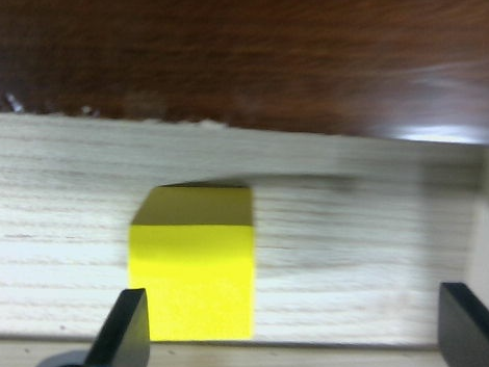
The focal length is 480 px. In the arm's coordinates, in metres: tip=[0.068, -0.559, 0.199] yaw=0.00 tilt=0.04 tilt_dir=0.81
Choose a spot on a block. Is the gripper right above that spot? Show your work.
Block: at (192, 274)
Spot straight below the gripper: (274, 226)
Error right in the picture ≈ -0.035 m
Error up in the picture ≈ -0.003 m
Picture right, in the arm's axes = (cos(yaw), sin(yaw)) = (cos(0.00), sin(0.00)) = (1.000, 0.000)
Picture up, in the arm's axes = (-sin(yaw), cos(yaw)) = (0.000, 1.000)
Move = error right * picture right + error up * picture up = -0.035 * (1.000, 0.000) + (-0.003) * (0.000, 1.000) = (-0.035, -0.003) m
Target = tip + move = (0.068, -0.559) + (-0.035, -0.003) = (0.033, -0.562) m
Length of the move = sqrt((-0.035)^2 + (-0.003)^2) = 0.035 m
Lined up (within 0.02 m)? 0.035 >= 0.02, so no
